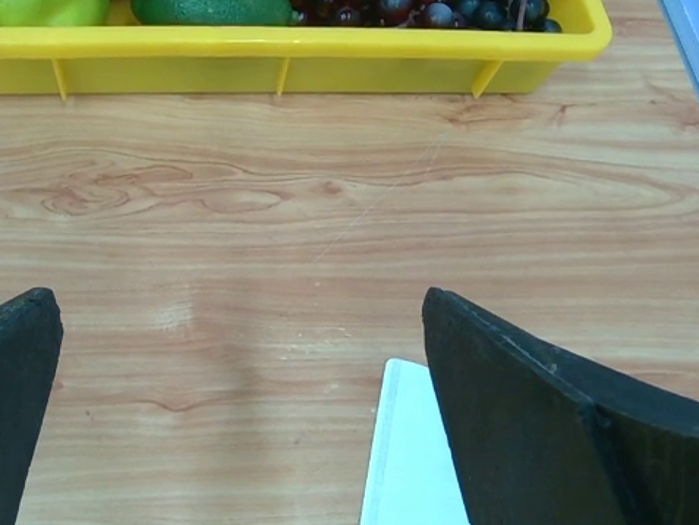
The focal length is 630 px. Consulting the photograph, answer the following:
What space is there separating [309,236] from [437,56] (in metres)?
0.120

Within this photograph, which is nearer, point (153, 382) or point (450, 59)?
point (153, 382)

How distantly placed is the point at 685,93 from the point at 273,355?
1.118 ft

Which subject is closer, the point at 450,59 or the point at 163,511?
the point at 163,511

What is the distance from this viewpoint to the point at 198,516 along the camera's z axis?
28.3cm

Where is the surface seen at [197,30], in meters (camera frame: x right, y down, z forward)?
(-0.077, -0.118, 0.306)

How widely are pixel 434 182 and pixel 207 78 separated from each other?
0.146 meters

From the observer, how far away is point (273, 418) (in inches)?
12.12

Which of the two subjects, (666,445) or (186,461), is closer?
(666,445)

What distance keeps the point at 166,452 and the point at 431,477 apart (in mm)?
127

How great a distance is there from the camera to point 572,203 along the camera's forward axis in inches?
15.83

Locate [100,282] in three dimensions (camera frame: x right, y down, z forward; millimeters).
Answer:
(-128, 10, 309)

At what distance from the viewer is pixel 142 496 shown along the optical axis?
0.279 m

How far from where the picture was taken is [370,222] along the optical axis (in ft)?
1.187

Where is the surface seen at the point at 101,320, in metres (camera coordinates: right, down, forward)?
(-0.124, 0.029, 0.302)

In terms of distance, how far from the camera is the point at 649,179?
42.3cm

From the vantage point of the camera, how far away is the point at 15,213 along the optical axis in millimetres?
310

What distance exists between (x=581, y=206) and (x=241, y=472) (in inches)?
10.01

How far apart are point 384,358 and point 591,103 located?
232 millimetres

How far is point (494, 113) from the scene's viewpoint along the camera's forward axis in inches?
16.33

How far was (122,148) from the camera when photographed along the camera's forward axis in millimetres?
340

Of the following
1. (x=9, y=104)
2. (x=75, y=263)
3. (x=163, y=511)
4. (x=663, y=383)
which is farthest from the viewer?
(x=663, y=383)

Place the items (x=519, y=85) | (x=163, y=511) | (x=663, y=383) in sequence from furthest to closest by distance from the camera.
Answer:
1. (x=519, y=85)
2. (x=663, y=383)
3. (x=163, y=511)
